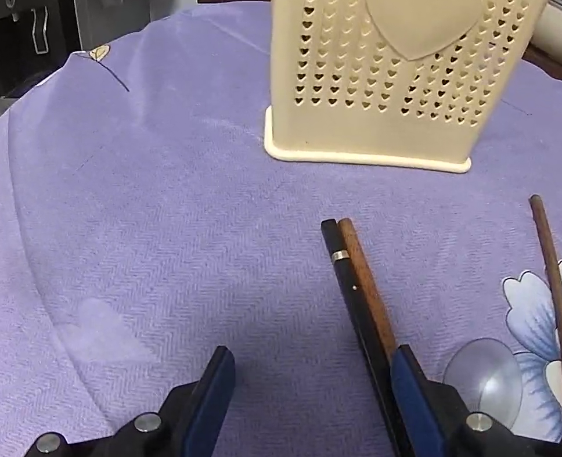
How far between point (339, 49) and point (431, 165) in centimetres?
9.4

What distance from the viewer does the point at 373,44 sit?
0.148 metres

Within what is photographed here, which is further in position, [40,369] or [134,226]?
[134,226]

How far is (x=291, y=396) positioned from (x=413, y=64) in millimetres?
159

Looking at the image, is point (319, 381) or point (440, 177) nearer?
point (319, 381)

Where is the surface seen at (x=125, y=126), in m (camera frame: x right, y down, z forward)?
(-0.107, -0.071, 0.222)

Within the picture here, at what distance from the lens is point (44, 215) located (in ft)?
0.555

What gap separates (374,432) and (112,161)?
0.650ft

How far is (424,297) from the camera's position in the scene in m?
0.146

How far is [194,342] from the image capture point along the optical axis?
129 mm

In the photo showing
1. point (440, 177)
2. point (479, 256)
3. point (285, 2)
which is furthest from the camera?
point (440, 177)

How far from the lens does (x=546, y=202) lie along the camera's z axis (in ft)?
0.636

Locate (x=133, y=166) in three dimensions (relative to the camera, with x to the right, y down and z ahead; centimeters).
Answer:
(-8.6, -3.7, 19.4)

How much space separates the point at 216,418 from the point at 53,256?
12.2 centimetres

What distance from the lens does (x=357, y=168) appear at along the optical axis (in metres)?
0.200

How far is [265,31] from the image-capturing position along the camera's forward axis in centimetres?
34.0

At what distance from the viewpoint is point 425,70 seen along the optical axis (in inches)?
6.16

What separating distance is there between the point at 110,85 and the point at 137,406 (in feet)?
0.849

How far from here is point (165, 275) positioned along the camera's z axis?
0.487ft

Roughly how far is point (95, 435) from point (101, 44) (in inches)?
29.56

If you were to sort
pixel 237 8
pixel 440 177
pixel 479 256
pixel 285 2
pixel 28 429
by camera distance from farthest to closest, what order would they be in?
pixel 237 8, pixel 440 177, pixel 479 256, pixel 285 2, pixel 28 429

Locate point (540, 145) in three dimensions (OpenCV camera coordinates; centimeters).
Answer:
(21.9, -7.7, 24.1)

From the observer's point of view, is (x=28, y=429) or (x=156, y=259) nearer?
(x=28, y=429)
